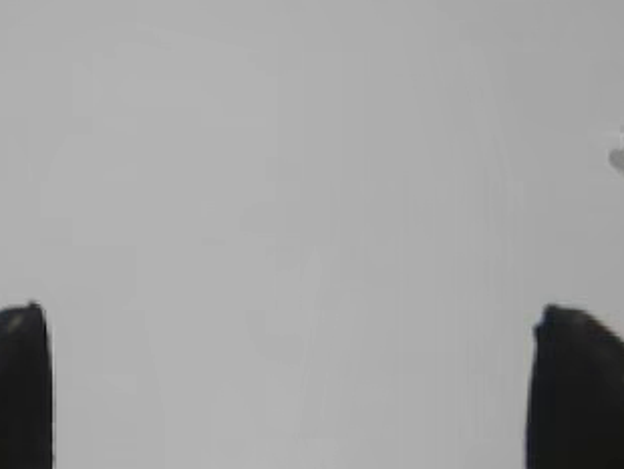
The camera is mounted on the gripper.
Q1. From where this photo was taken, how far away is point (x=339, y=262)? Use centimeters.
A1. Close to 42.9 centimeters.

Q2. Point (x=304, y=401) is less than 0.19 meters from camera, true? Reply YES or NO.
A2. NO

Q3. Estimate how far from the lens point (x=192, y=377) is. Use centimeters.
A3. Estimated at 39.3 centimeters.

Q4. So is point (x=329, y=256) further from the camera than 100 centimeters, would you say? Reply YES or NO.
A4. NO

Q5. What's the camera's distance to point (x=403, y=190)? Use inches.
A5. About 17.9 inches.

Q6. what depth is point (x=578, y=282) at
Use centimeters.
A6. I'd say 42.7 centimeters.

